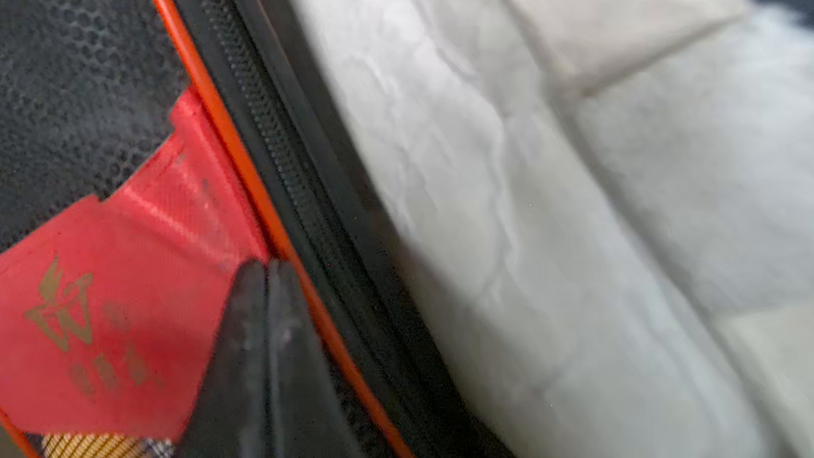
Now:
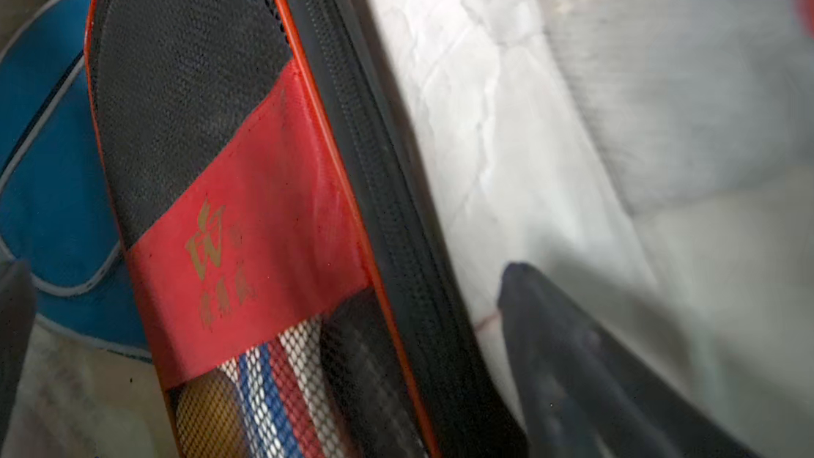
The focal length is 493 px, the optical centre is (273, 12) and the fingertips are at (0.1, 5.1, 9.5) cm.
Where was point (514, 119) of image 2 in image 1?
[535, 198]
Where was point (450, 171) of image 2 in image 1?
[463, 252]
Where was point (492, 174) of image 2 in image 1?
[520, 259]
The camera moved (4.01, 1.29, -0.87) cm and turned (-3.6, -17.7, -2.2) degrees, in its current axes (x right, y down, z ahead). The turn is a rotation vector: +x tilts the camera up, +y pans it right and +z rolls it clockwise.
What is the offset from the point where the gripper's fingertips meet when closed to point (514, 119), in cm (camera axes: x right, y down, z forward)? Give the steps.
Same point in image 1: (535, 198)
Lens distortion: small
Corrected for the turn = (535, 198) rotated by (3.6, 17.7, 2.2) degrees = (757, 221)
Parallax in x = 757 - 514 = 243 px
Pixels from centre = 757 - 273 = 484 px
Depth = (focal length × move right - pixels from centre × move ahead) / parallax = (493 × 4.01 - 484 × (-0.87)) / 243 = (1976.93 - (-421.08)) / 243 = 2398.01 / 243 = 9.9 cm
Right of the camera ≈ 4.9 cm
Down from the camera ≈ 2.0 cm
From the fingertips = (right, down, depth) - fingertips = (4.9, 2.0, 9.9) - (0.1, 5.1, 9.5) = (4.8, -3.1, 0.4) cm
Between the fingers? no
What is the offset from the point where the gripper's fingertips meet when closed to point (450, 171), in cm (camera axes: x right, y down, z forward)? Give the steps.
Same point in image 1: (463, 252)
Lens distortion: small
Corrected for the turn = (463, 252) rotated by (3.6, 17.7, 2.2) degrees = (647, 267)
Parallax in x = 647 - 450 = 197 px
Pixels from centre = 647 - 273 = 374 px
Depth = (focal length × move right - pixels from centre × move ahead) / parallax = (493 × 4.01 - 374 × (-0.87)) / 197 = (1976.93 - (-325.38)) / 197 = 2302.31 / 197 = 11.7 cm
Right of the camera ≈ 4.2 cm
Down from the camera ≈ 3.5 cm
From the fingertips = (right, down, depth) - fingertips = (4.2, 3.5, 11.7) - (0.1, 5.1, 9.5) = (4.1, -1.6, 2.2) cm
Between the fingers? no
